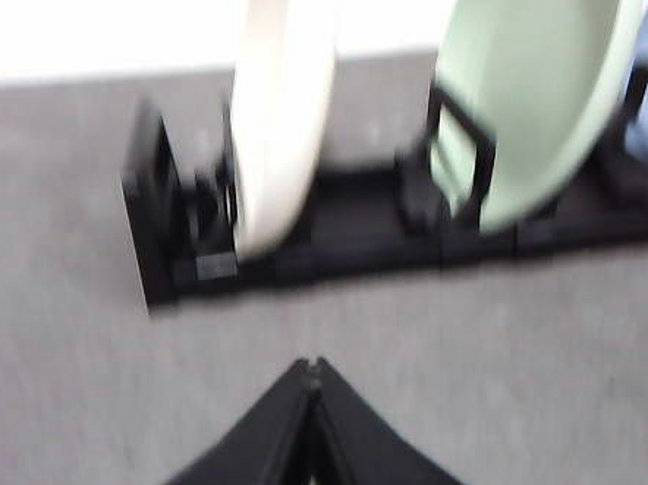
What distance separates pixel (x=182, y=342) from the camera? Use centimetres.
~34.7 centimetres
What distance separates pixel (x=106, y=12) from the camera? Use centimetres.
~69.4 centimetres
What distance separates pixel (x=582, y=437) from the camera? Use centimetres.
~28.8 centimetres
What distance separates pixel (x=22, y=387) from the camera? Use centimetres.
~32.3 centimetres
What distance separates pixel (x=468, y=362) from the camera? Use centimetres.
~32.8 centimetres
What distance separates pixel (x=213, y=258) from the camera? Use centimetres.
~36.8 centimetres
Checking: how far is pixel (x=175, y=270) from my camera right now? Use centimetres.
~36.7 centimetres
